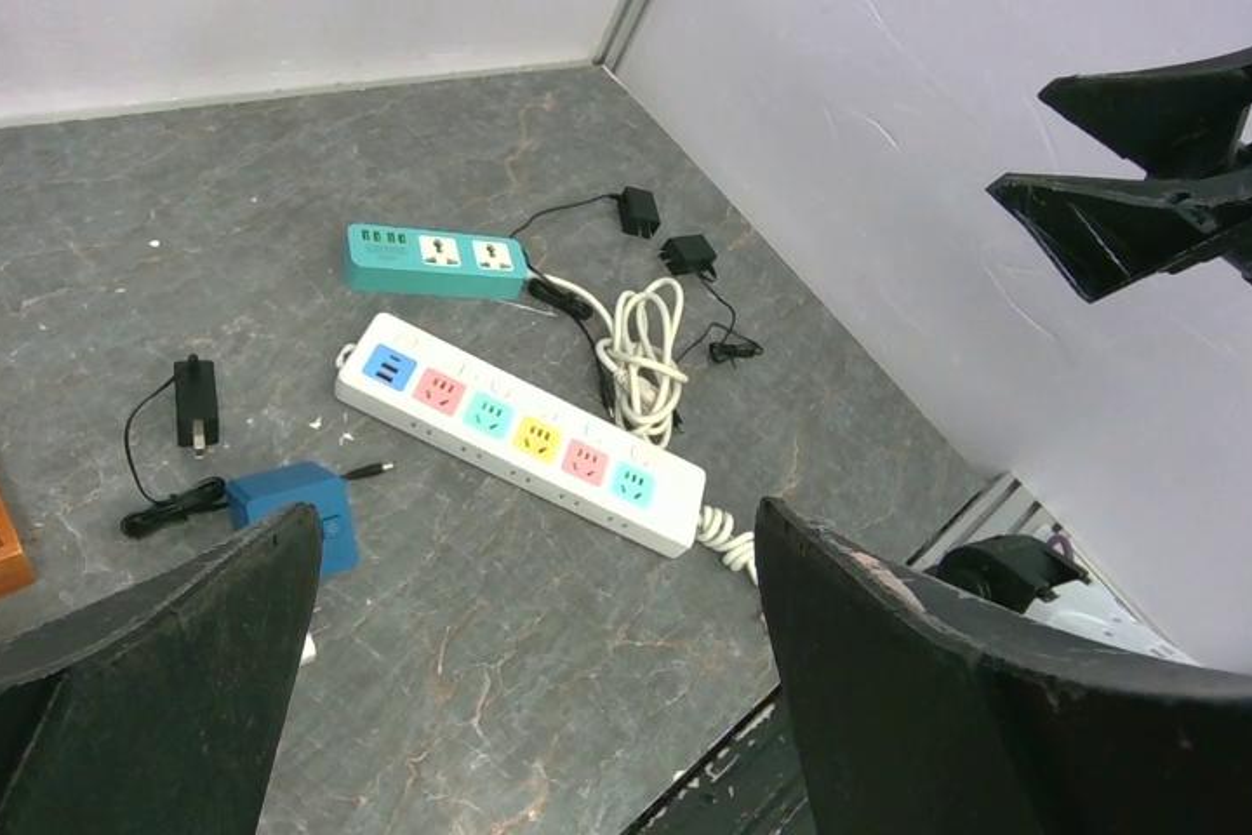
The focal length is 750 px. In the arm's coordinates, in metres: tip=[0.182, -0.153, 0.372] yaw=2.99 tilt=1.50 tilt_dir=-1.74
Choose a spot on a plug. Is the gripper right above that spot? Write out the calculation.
Plug: at (197, 399)
Where the gripper would land: (331, 798)
Gap right in the image ≈ -0.127 m
Gap up in the image ≈ 0.229 m
Image right, in the arm's axes = (cos(yaw), sin(yaw)) = (cos(2.99), sin(2.99)) = (-0.989, 0.151)
Image up, in the arm's axes = (-sin(yaw), cos(yaw)) = (-0.151, -0.989)
Move = gap right × image right + gap up × image up = -0.127 × (-0.989, 0.151) + 0.229 × (-0.151, -0.989) = (0.091, -0.246) m
Target = tip + move = (0.182, -0.153) + (0.091, -0.246) = (0.273, -0.399) m
Distance to move = √(0.091² + (-0.246)²) = 0.262 m
Lined up (within 0.02 m)? 0.262 ≥ 0.02, so no
